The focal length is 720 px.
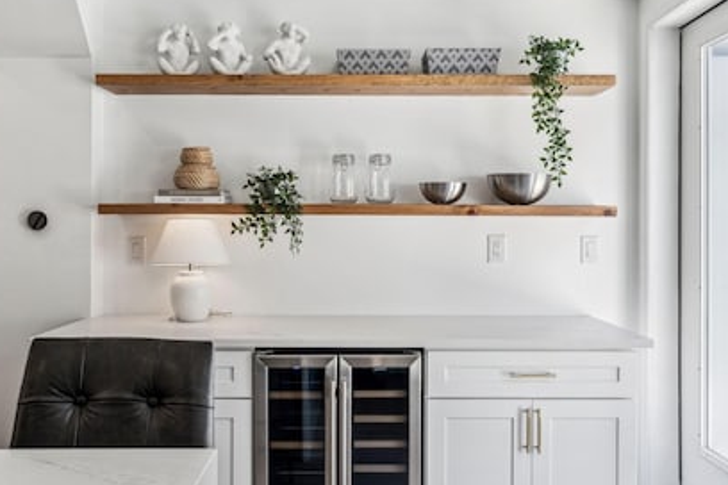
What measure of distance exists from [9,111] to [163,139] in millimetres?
609

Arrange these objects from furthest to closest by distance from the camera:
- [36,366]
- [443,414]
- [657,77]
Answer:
1. [657,77]
2. [443,414]
3. [36,366]

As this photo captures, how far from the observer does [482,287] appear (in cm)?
307

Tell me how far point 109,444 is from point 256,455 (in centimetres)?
95

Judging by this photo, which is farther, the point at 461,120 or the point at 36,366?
the point at 461,120

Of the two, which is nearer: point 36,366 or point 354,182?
point 36,366

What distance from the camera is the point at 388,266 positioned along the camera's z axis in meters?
3.07

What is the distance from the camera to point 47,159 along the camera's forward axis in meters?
2.96

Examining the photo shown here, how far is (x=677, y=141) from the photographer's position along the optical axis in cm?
292

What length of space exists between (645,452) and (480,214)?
120cm

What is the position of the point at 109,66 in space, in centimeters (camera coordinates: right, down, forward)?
(-108, -75, 307)

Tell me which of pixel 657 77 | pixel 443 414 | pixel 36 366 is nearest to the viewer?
pixel 36 366

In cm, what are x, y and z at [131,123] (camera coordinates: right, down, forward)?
(-100, -51, 310)

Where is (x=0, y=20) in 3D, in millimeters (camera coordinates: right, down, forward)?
(-1411, -864, 2812)

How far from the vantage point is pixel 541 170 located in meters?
3.06

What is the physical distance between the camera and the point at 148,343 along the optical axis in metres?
1.69

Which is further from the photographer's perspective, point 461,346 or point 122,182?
point 122,182

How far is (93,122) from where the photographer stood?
2.97 m

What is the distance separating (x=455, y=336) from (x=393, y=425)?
378 mm

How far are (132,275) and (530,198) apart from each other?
1.72 m

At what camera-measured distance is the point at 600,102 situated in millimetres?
3053

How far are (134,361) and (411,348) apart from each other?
1.09m

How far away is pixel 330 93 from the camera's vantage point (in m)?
3.01
